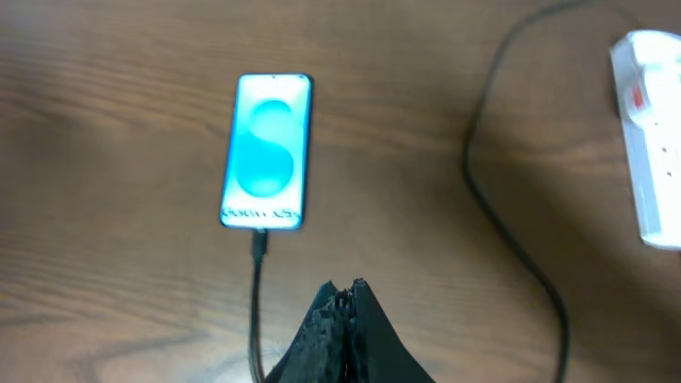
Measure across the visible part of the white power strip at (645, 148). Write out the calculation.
Physical span ≈ 19.6 cm
Opposite edges: (645, 31), (645, 242)
Span in pixels = 242 − 31 = 211 px
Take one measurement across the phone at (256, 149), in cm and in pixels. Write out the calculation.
Physical span ≈ 7.4 cm
Opposite edges: (229, 147), (307, 153)
Span in pixels = √((307 − 229)² + (153 − 147)²) = 78 px
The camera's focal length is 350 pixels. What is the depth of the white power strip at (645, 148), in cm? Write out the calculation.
Depth = focal length × physical span ÷ span in pixels = 350 × 19.6 ÷ 211 = 32.5 cm
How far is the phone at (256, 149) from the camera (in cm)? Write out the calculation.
Depth = focal length × physical span ÷ span in pixels = 350 × 7.4 ÷ 78 = 33.2 cm
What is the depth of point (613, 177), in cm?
31.8
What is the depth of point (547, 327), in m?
0.28
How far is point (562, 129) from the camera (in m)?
0.33
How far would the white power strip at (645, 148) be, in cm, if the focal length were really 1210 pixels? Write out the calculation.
Depth = focal length × physical span ÷ span in pixels = 1210 × 19.6 ÷ 211 = 112.4 cm
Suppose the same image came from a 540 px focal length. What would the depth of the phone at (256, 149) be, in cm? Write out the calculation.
Depth = focal length × physical span ÷ span in pixels = 540 × 7.4 ÷ 78 = 51.2 cm
